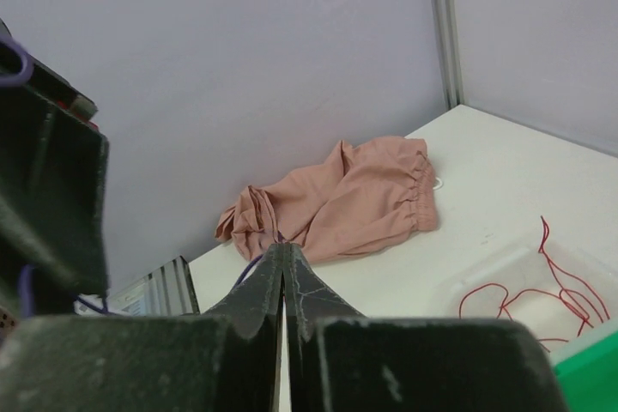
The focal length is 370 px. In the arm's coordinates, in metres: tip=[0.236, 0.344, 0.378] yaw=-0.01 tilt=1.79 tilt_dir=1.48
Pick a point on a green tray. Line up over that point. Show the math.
Green tray: pixel (605, 375)
Spot straight below the gripper: below the image
Offset right in the image ≈ 0.200 m
Offset up in the image ≈ 0.074 m
Image right, in the arm's axes = (cos(yaw), sin(yaw)) = (cos(-0.01), sin(-0.01)) = (1.000, -0.010)
Image up, in the arm's axes = (-sin(yaw), cos(yaw)) = (0.010, 1.000)
Move = offset right * image right + offset up * image up = 0.200 * (1.000, -0.010) + 0.074 * (0.010, 1.000) = (0.201, 0.072) m
Goal = tip + move = (0.236, 0.344) + (0.201, 0.072) = (0.437, 0.416) m
Distance to move = sqrt(0.201^2 + 0.072^2) = 0.214 m
Lined up before the move (within 0.02 m)? 0.214 >= 0.02, so no
